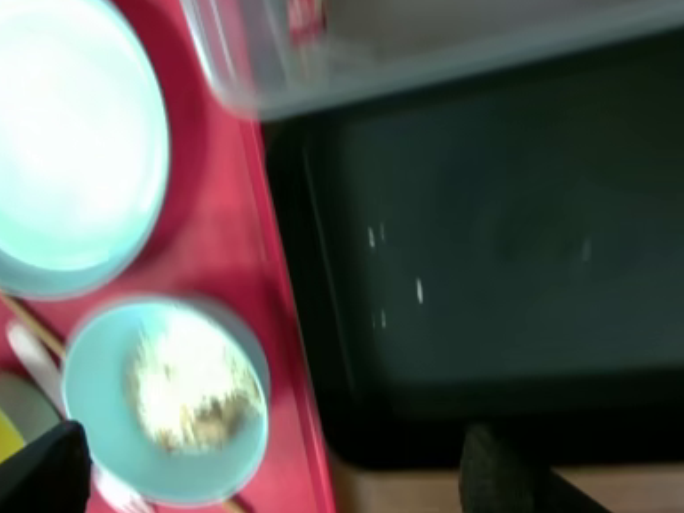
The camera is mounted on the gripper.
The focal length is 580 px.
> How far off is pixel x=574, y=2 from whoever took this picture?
It's roughly 25.9 cm from the lens.
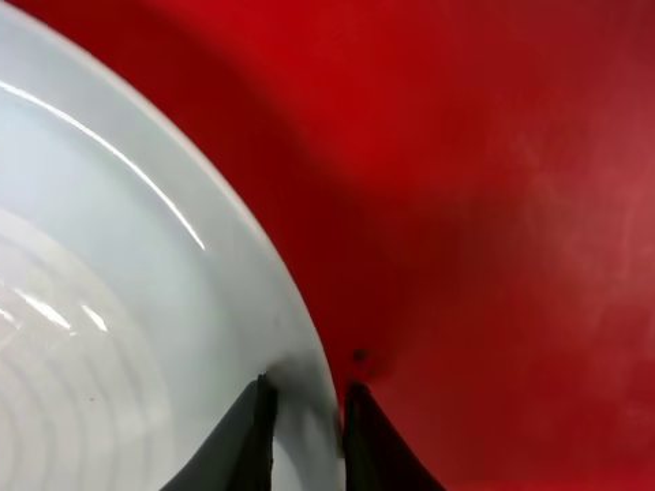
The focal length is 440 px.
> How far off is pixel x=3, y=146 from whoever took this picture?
It's roughly 8.8 cm from the lens.
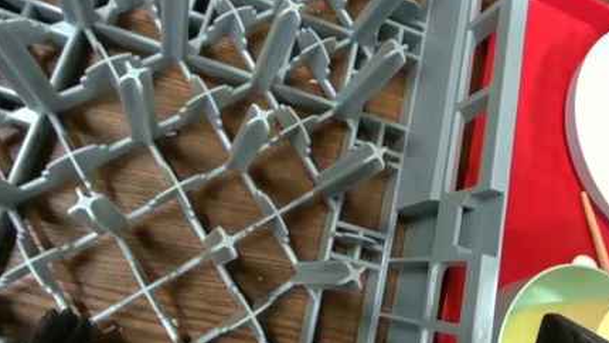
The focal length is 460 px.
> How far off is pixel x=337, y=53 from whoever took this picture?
It's roughly 29.8 cm from the lens.
